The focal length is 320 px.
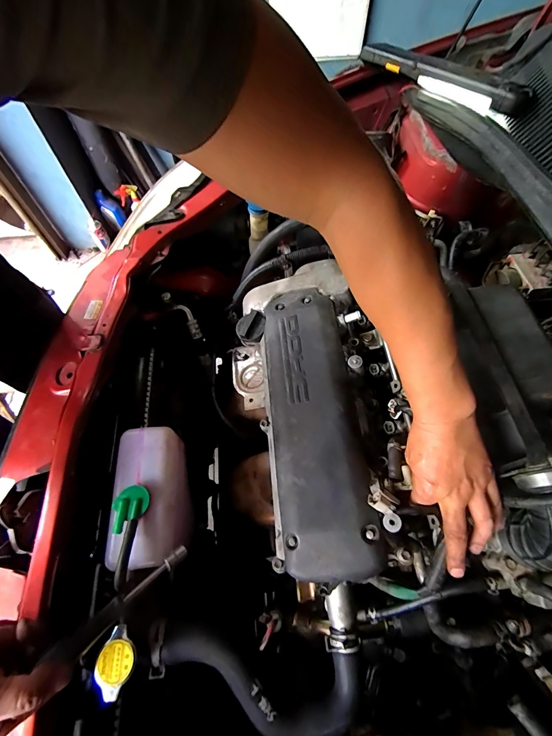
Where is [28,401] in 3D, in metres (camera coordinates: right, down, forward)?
(-0.368, 0.050, 0.479)

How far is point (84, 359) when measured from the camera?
1.608 ft

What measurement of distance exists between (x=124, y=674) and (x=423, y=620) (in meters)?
0.40

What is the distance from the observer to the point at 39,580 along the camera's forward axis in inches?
13.58

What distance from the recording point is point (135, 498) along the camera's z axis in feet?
1.32

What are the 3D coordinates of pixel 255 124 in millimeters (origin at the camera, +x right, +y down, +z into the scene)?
(-12, -144, 192)

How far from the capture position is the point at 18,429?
465mm

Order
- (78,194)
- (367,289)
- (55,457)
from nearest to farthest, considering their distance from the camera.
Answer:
(367,289) < (55,457) < (78,194)

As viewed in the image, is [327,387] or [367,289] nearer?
[367,289]

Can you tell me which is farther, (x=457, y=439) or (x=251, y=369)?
(x=251, y=369)

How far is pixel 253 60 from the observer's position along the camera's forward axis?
171mm

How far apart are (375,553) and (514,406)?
212 mm

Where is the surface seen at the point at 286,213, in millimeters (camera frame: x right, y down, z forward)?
(8, -119, 248)

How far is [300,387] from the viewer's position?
0.45 meters

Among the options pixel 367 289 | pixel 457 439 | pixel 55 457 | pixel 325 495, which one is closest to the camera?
pixel 367 289

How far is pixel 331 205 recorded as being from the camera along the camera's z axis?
0.23 metres

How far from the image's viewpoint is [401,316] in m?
0.28

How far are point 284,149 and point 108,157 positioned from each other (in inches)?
63.83

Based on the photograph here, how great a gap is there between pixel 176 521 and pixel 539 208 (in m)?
0.60

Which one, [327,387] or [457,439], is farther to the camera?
[327,387]

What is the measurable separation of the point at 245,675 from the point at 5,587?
0.30m

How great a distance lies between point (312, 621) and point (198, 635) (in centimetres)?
20.9

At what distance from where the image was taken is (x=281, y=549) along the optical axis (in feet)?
1.28
